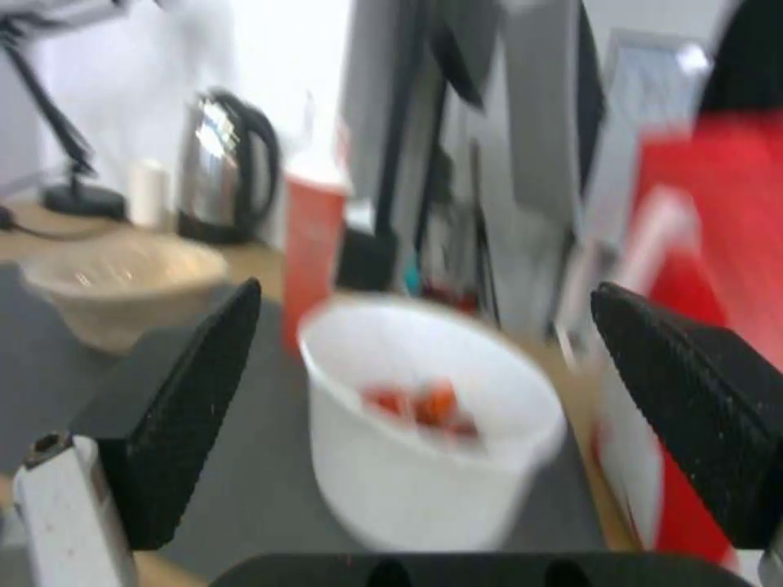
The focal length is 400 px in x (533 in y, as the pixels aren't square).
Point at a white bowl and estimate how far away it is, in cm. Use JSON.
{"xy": [139, 292], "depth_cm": 38.7}
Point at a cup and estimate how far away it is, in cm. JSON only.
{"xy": [148, 176], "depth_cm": 79.0}
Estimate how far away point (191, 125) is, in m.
0.803
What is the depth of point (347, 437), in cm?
28.7
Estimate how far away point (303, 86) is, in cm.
86.8
